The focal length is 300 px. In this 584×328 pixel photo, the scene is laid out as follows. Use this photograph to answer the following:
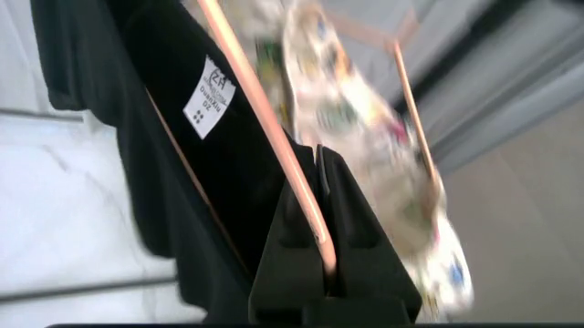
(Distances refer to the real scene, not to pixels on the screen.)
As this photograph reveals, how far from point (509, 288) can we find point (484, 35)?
0.998m

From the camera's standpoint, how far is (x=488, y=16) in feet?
3.541

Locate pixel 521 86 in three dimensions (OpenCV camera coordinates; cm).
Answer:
(101.3, -34.4, 127.9)

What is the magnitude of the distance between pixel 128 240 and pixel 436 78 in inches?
56.23

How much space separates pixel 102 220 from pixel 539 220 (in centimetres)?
157.2

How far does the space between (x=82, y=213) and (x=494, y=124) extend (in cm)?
172.0

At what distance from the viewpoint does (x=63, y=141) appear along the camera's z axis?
1081 mm

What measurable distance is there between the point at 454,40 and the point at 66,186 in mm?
1546

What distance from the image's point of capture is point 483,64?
4.209ft

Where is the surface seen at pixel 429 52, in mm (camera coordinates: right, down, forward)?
(557, -450, 1178)

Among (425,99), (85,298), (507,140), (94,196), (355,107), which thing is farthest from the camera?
(425,99)

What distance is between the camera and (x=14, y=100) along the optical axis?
102.1cm

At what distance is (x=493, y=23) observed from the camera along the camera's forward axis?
3.619 ft

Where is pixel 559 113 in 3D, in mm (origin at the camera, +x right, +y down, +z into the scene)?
(974, -184, 1053)

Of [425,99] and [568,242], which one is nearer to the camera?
[568,242]

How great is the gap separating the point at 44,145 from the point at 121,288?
59.6 cm

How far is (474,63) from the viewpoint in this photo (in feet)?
4.233

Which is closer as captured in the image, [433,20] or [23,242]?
[23,242]

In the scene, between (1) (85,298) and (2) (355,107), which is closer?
(2) (355,107)

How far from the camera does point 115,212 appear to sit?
1.036m

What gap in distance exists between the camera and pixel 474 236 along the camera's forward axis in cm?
125.9

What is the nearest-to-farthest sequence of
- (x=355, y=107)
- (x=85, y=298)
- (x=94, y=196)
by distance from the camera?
(x=355, y=107) < (x=85, y=298) < (x=94, y=196)

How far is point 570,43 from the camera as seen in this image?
1.102 metres
